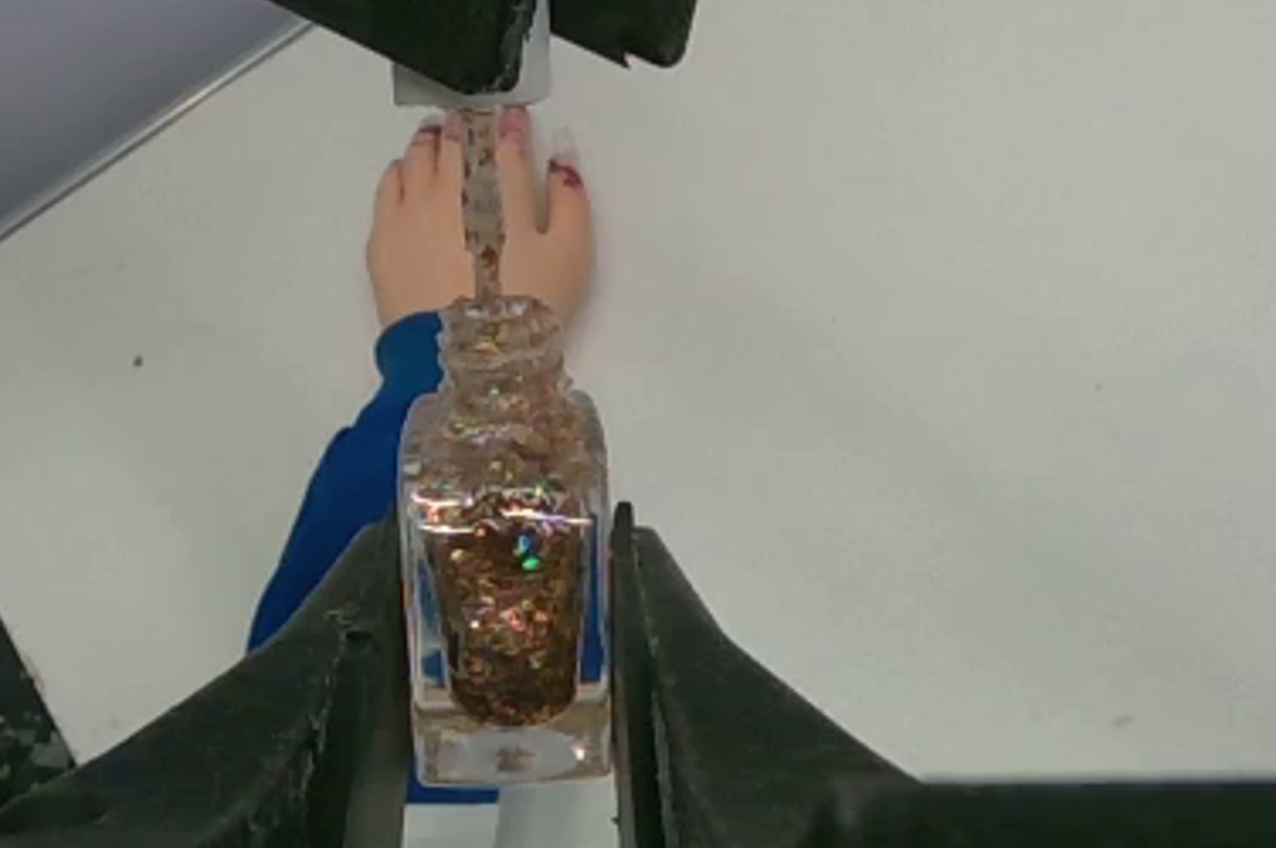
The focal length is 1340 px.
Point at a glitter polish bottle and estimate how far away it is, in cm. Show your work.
Position in the image: (500, 463)
Edge pixels: (505, 300), (505, 781)
Apparent span = 781 − 300 = 481 px
Actual span ≈ 4.6 cm
Distance = focal length × actual span / apparent span = 1340 × 4.6 / 481 = 12.8 cm
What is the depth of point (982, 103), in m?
0.54
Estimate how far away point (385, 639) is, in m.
0.12
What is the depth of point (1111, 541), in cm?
42.0
